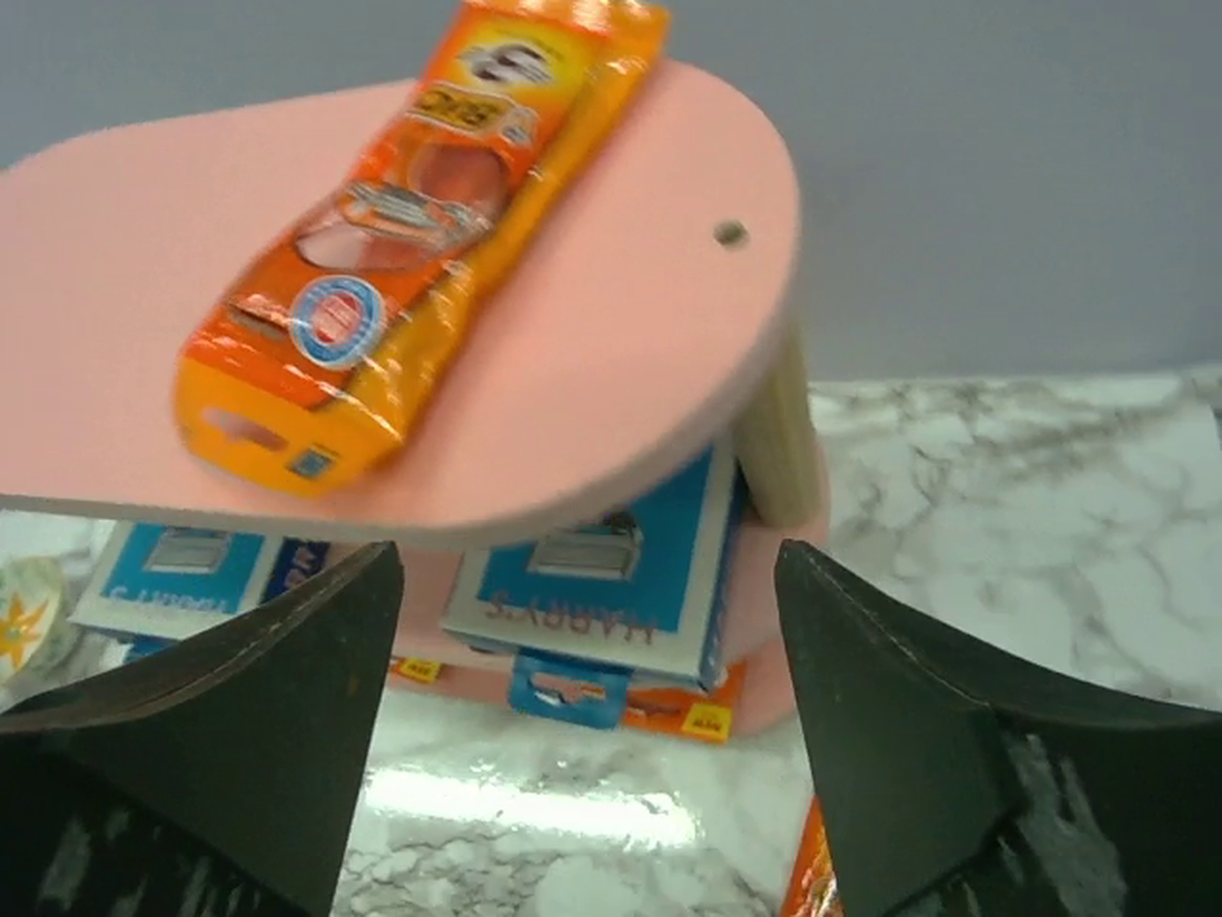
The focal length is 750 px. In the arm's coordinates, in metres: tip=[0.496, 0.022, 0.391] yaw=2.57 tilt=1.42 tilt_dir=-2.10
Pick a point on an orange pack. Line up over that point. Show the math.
Orange pack: at (316, 362)
Spot straight below the gripper: (776, 798)
Gap right in the image: about -0.068 m
Gap up in the image: about 0.058 m
Image right, in the arm's axes = (cos(yaw), sin(yaw)) = (cos(2.57), sin(2.57)) = (-0.841, 0.541)
Image up, in the arm's axes = (-sin(yaw), cos(yaw)) = (-0.541, -0.841)
Move = gap right * image right + gap up * image up = -0.068 * (-0.841, 0.541) + 0.058 * (-0.541, -0.841) = (0.026, -0.086) m
New position = tip + move = (0.496, 0.022) + (0.026, -0.086) = (0.522, -0.064) m
Distance to move = sqrt(0.026^2 + (-0.086)^2) = 0.090 m
Lined up to begin with (within 0.02 m)? 0.090 >= 0.02, so no
